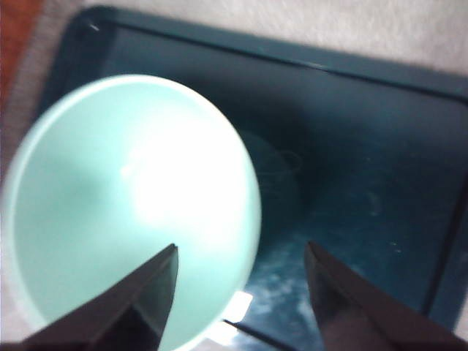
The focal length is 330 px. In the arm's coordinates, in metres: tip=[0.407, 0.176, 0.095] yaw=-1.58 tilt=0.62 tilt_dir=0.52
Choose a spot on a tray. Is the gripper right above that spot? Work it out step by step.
Tray: pixel (365, 168)
Going straight down, the gripper lands at: (246, 252)
Gap right in the image ≈ 0.046 m
Gap up in the image ≈ 0.039 m
Image right, in the arm's axes = (cos(yaw), sin(yaw)) = (cos(-1.58), sin(-1.58)) = (-0.009, -1.000)
Image up, in the arm's axes = (-sin(yaw), cos(yaw)) = (1.000, -0.009)
Move = gap right × image right + gap up × image up = 0.046 × (-0.009, -1.000) + 0.039 × (1.000, -0.009) = (0.039, -0.046) m
Goal = tip + move = (0.407, 0.176) + (0.039, -0.046) = (0.446, 0.130) m
Distance to move = √(0.039² + (-0.046)²) = 0.060 m
Lined up (within 0.02 m)? 0.060 ≥ 0.02, so no
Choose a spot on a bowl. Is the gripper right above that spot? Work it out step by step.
Bowl: pixel (125, 205)
Going straight down, the gripper lands at: (246, 252)
Gap right in the image ≈ -0.088 m
Gap up in the image ≈ 0.020 m
Image right, in the arm's axes = (cos(yaw), sin(yaw)) = (cos(-1.58), sin(-1.58)) = (-0.009, -1.000)
Image up, in the arm's axes = (-sin(yaw), cos(yaw)) = (1.000, -0.009)
Move = gap right × image right + gap up × image up = -0.088 × (-0.009, -1.000) + 0.020 × (1.000, -0.009) = (0.021, 0.088) m
Goal = tip + move = (0.407, 0.176) + (0.021, 0.088) = (0.428, 0.264) m
Distance to move = √(0.021² + 0.088²) = 0.090 m
Lined up (within 0.02 m)? 0.090 ≥ 0.02, so no
